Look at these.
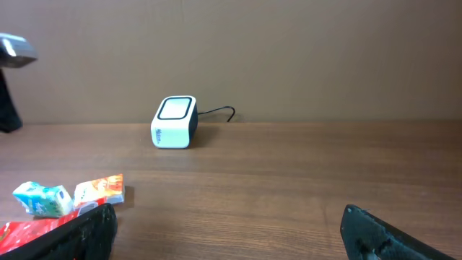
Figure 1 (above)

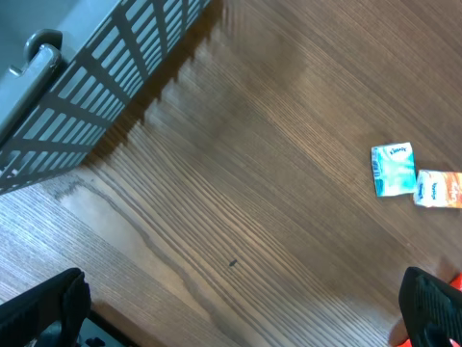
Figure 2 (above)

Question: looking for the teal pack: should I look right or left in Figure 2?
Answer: right

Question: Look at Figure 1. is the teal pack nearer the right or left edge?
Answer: left

